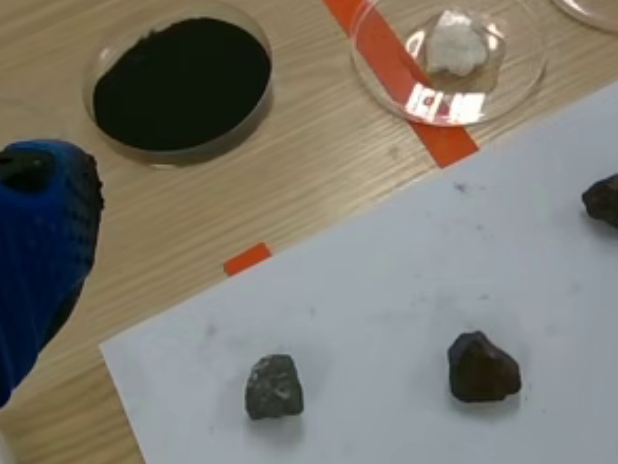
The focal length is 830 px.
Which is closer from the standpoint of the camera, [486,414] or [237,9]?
[486,414]

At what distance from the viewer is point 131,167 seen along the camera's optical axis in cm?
37.3

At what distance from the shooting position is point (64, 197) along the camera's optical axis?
105 mm

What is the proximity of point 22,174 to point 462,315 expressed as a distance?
0.814 feet

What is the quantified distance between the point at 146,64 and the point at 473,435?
22.6 cm

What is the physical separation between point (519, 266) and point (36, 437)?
0.20 m

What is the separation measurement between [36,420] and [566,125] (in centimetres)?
24.9

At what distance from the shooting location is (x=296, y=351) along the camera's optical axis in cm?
32.7

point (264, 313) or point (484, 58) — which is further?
point (484, 58)

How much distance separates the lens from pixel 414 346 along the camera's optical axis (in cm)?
32.2

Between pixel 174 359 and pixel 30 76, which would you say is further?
pixel 30 76

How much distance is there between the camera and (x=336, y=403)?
1.035 feet

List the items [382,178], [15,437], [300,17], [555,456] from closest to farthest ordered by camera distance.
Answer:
[555,456] < [15,437] < [382,178] < [300,17]

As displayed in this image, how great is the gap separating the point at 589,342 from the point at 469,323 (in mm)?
46

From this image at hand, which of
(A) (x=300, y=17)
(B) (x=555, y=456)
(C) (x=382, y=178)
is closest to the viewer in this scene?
(B) (x=555, y=456)

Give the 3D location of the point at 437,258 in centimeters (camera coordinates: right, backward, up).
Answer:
(5.3, -33.8, -1.1)

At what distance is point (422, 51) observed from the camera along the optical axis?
38.4cm

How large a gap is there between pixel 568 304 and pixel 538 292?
12 millimetres

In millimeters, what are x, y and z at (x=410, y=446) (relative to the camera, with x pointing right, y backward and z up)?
(37, -305, -78)

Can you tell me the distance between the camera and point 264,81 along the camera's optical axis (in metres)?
0.38

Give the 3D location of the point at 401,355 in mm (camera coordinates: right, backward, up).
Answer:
(36, -321, -47)

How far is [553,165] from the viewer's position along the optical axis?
1.152 ft

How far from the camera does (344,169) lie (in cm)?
36.1
